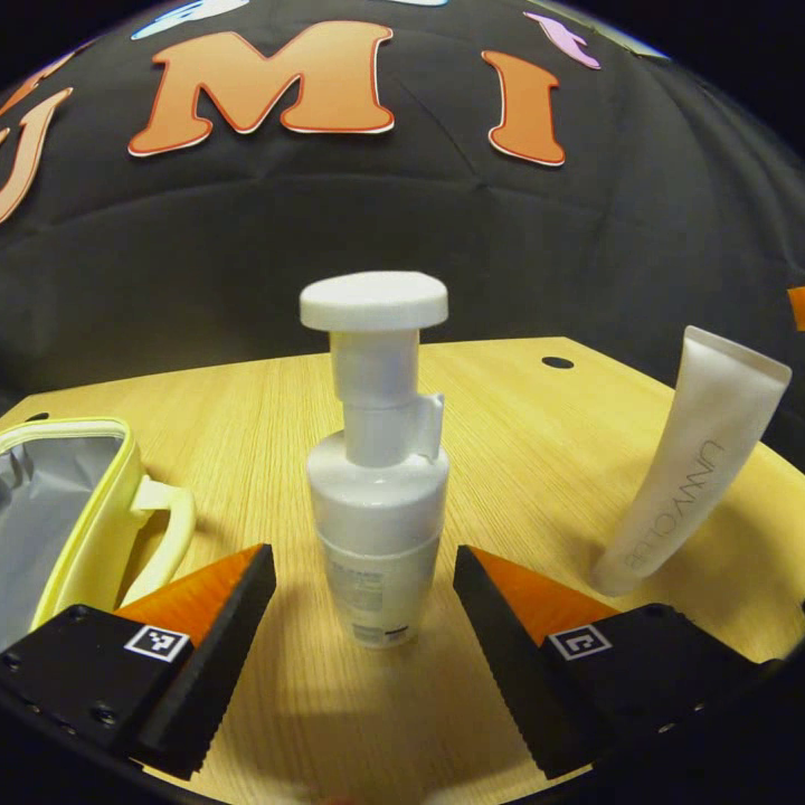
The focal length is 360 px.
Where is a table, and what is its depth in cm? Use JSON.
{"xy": [521, 446], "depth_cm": 31.4}
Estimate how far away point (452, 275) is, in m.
0.535
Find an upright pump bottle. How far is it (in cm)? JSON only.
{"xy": [377, 493], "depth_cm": 9.8}
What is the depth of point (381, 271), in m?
0.509
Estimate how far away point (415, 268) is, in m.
0.517
